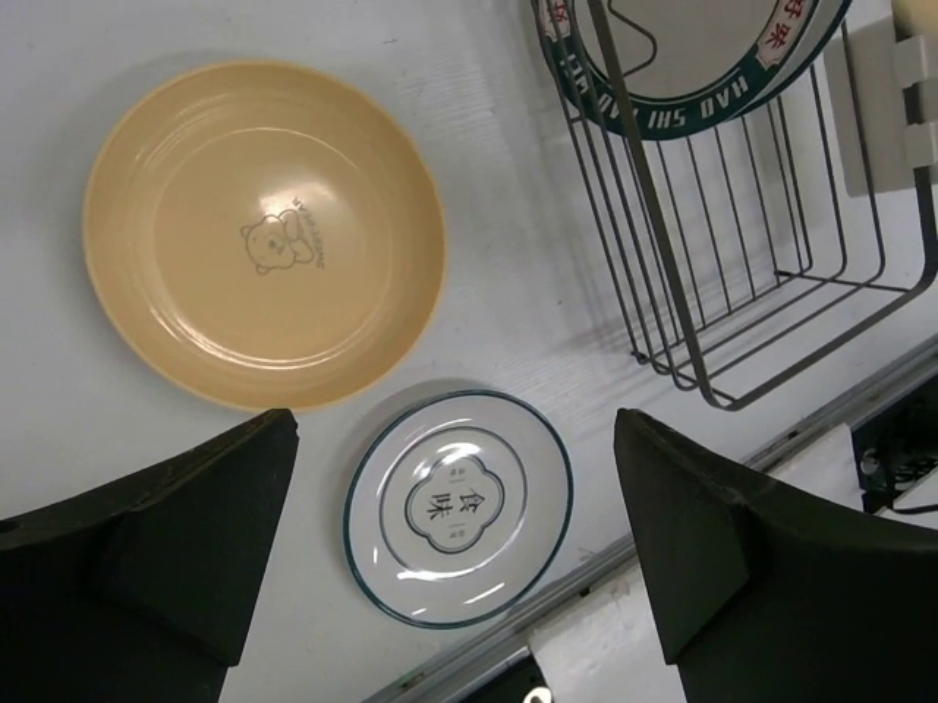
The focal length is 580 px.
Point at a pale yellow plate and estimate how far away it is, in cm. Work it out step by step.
Pixel: (266, 242)
Edge pixels: (84, 235), (443, 235)
Size in pixels = 443 - 84 = 359 px
True size ~ 19.6 cm
Distance = focal length * true size / size in pixels = 580 * 19.6 / 359 = 31.7 cm
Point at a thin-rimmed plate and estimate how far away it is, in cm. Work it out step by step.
Pixel: (460, 501)
Edge pixels: (402, 620), (512, 399)
Size in pixels = sqrt((512 - 402)**2 + (620 - 399)**2) = 247 px
True size ~ 17.9 cm
Distance = focal length * true size / size in pixels = 580 * 17.9 / 247 = 42.0 cm
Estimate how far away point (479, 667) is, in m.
0.461
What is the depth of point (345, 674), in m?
0.414
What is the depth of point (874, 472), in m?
0.614
